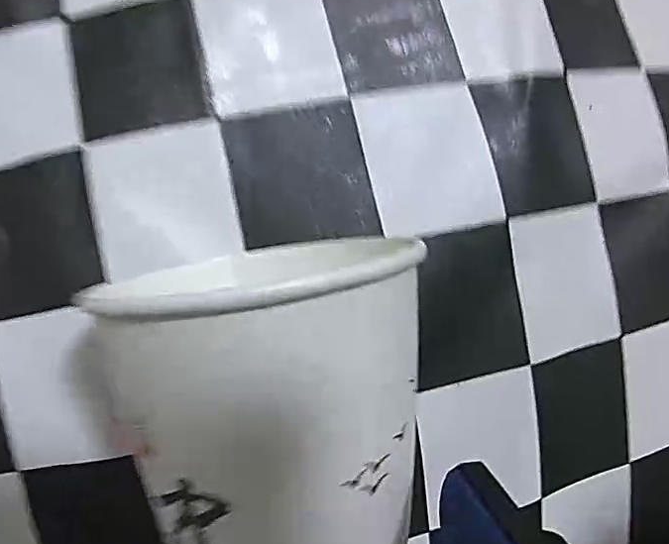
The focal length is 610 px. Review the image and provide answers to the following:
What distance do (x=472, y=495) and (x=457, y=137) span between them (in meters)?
0.121

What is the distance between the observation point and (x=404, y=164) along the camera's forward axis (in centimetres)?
18.6

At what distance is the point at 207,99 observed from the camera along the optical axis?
176mm

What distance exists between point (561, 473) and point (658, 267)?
82 millimetres

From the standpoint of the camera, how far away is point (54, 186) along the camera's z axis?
166 mm

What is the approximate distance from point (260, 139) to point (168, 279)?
5.0 cm

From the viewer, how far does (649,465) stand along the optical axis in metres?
0.202

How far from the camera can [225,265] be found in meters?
0.171

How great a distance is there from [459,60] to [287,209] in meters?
0.078

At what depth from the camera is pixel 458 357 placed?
7.37 inches

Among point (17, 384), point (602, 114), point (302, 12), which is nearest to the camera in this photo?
point (17, 384)

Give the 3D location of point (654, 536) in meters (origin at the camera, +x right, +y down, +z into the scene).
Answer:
(0.133, 0.100, 0.202)

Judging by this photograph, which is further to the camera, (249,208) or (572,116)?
(572,116)

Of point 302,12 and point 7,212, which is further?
point 302,12

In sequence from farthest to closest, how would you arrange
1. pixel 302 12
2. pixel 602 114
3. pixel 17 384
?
pixel 602 114 → pixel 302 12 → pixel 17 384

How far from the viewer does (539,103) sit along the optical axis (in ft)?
0.647

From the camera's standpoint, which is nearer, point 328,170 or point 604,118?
point 328,170

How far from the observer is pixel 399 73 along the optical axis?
0.616 feet

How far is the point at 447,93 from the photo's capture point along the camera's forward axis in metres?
0.191

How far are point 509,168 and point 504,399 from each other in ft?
0.242

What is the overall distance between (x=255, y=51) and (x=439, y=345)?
107mm

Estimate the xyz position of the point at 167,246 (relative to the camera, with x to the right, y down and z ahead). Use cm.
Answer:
(-4.8, -0.8, 17.1)

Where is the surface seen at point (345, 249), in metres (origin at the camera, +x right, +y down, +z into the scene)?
(0.003, -0.006, 0.172)
